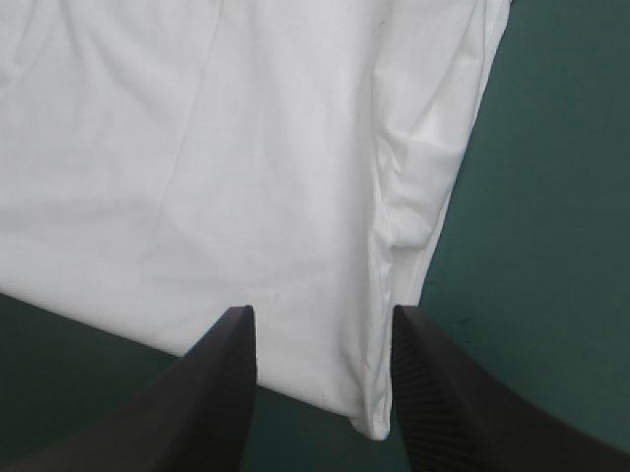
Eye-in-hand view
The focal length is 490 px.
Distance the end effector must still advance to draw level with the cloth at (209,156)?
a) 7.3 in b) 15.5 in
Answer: a
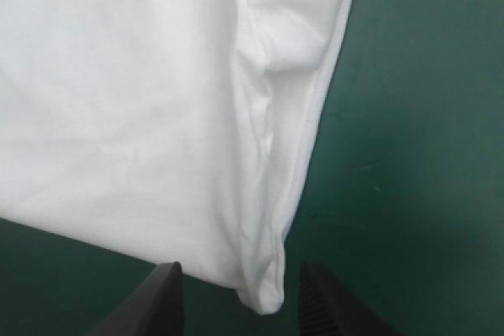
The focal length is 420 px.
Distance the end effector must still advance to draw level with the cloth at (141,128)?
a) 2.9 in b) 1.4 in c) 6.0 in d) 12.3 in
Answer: a
